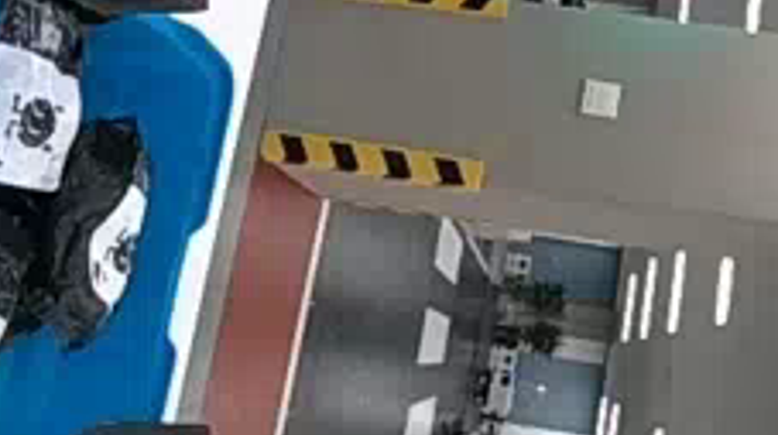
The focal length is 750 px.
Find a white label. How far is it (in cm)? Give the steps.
Position in the image: (29, 104)
Opposite edges: (8, 183), (43, 58)
Span in the image = sqrt((43 - 8)^2 + (183 - 58)^2) = 130 px
Physical span ≈ 6.5 cm
Depth = focal length * physical span / span in the image = 750 * 6.5 / 130 = 37.5 cm
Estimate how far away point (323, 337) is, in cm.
388.8
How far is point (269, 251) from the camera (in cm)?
307.4
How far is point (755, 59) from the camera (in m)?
2.571
